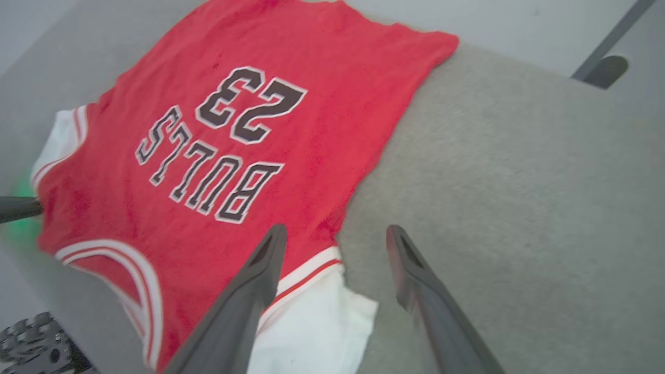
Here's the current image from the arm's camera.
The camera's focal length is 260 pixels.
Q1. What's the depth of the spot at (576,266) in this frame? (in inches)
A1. 7.6 inches.

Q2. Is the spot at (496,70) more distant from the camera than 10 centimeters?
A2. Yes.

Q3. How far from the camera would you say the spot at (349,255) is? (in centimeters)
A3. 21.2 centimeters.

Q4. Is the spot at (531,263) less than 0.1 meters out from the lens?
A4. No.

